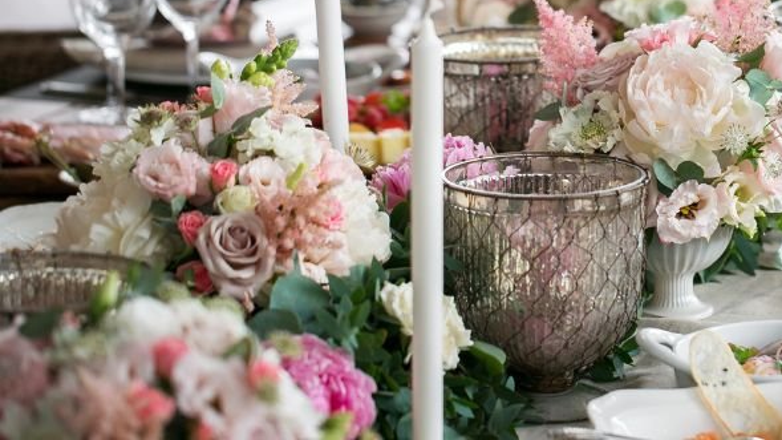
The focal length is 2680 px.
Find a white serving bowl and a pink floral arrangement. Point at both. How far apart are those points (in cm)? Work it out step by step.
White serving bowl: at (774, 331), depth ≈ 179.7 cm
Pink floral arrangement: at (229, 189), depth ≈ 168.3 cm
Difference across the image ≈ 36.0 cm
Depth difference = 179.7 - 168.3 = 11.4 cm
Total distance = √(difference across the image² + depth difference²) = √(36.0² + 11.4²) = 37.8 cm
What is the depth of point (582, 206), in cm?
174.6
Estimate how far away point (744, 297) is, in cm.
201.1
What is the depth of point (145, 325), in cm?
149.3
